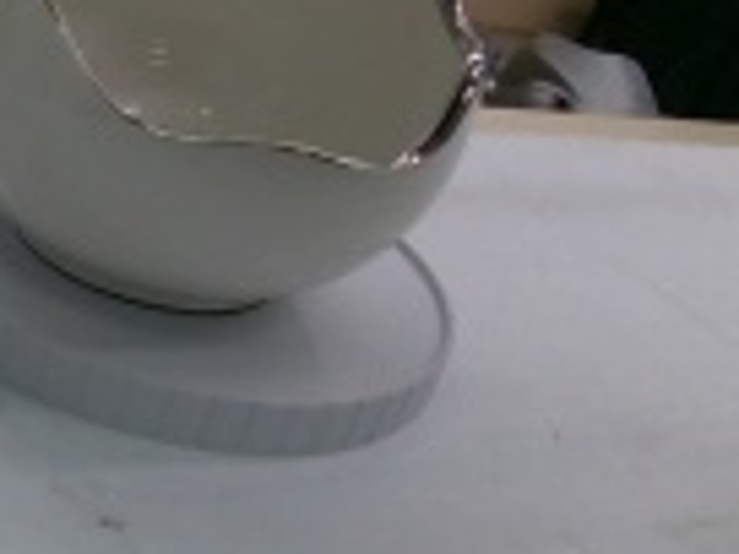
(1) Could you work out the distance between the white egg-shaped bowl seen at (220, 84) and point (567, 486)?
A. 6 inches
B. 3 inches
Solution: A. 6 inches
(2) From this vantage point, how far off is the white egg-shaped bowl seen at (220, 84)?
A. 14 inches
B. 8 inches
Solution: A. 14 inches
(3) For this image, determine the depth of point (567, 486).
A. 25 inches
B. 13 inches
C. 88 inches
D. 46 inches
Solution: B. 13 inches
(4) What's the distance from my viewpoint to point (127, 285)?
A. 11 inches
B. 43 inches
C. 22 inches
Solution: A. 11 inches
